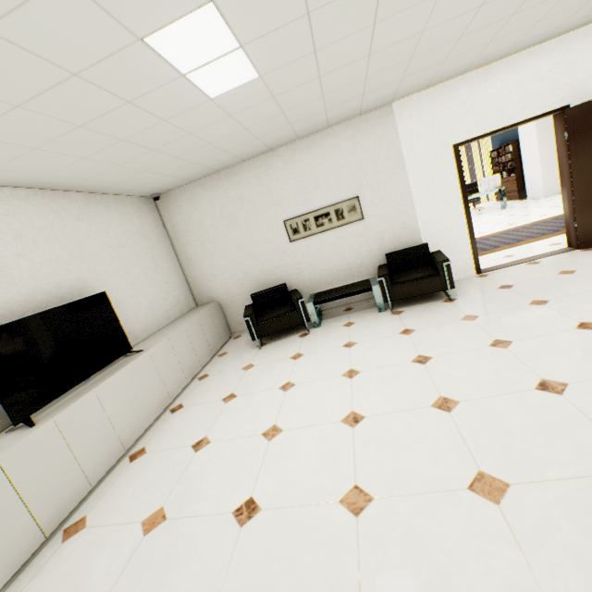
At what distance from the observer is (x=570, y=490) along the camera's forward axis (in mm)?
1515

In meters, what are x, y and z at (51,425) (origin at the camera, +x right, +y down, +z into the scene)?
(-2.06, 1.09, 2.49)

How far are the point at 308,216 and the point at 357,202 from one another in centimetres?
87

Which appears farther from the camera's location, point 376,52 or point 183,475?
point 376,52

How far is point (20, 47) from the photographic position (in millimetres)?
1569

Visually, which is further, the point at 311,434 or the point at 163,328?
the point at 163,328

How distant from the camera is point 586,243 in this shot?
15.0 feet

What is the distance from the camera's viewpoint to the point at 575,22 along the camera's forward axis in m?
3.74

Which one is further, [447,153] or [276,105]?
[447,153]

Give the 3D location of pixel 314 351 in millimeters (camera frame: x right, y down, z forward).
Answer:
(264, 766, 4117)

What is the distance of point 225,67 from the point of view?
2.32 m

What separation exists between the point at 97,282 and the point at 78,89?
2511 millimetres

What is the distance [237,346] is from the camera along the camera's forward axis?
17.6ft

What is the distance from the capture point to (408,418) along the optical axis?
235 cm

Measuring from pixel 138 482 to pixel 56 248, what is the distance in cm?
276

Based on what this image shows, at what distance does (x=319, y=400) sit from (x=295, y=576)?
151 cm

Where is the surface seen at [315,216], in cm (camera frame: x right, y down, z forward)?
(35, -138, 518)

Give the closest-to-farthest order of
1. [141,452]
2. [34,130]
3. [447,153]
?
[34,130] < [141,452] < [447,153]

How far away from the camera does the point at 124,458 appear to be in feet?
10.0

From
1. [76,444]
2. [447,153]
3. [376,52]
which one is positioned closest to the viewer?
[76,444]

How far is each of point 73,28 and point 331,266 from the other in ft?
14.2

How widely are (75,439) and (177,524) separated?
1.31 meters

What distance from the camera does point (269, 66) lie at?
8.18ft
